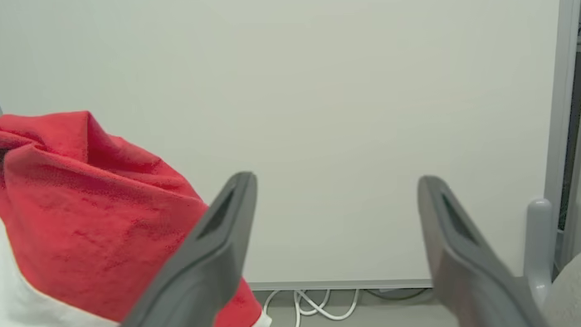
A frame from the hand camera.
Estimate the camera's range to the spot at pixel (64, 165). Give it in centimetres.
17.7 centimetres
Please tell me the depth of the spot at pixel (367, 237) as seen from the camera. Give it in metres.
0.747 metres
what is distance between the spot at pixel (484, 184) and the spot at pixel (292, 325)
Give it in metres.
0.465 metres
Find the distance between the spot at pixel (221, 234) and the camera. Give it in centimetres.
8.9 centimetres
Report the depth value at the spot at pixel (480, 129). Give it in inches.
24.6 inches
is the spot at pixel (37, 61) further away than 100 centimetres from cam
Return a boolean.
false
